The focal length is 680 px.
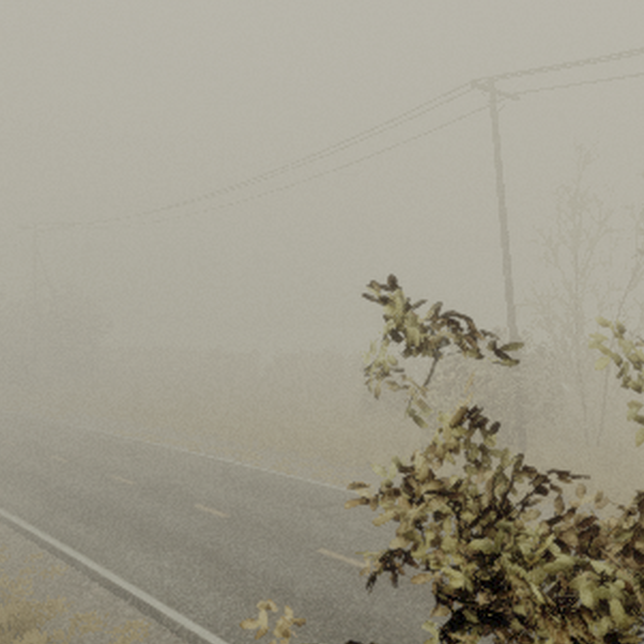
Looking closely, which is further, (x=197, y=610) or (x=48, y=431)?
(x=48, y=431)

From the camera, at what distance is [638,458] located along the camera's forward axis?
21.3 meters

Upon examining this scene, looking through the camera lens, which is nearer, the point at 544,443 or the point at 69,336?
the point at 544,443

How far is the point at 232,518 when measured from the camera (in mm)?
18387

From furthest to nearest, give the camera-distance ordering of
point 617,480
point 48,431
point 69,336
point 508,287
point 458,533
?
point 69,336, point 48,431, point 508,287, point 617,480, point 458,533

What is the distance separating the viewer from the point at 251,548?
16385 millimetres

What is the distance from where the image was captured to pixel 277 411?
32.6 meters

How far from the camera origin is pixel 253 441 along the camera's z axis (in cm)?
2781

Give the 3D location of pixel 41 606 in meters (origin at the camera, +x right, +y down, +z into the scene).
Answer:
(-5.90, 5.84, 14.62)

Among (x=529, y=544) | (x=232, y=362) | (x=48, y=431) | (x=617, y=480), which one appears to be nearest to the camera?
(x=529, y=544)

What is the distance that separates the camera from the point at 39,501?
2122 centimetres

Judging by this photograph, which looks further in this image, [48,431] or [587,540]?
[48,431]

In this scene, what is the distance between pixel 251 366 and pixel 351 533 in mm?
26879

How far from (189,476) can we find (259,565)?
25.6 feet

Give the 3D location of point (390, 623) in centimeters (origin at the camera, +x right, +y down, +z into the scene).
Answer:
(109, 513, 1276)

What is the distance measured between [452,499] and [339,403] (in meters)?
27.7

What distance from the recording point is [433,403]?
75.2ft

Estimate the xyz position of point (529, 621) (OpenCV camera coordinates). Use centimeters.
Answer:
(96, 139, 356)

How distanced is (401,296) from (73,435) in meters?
29.5
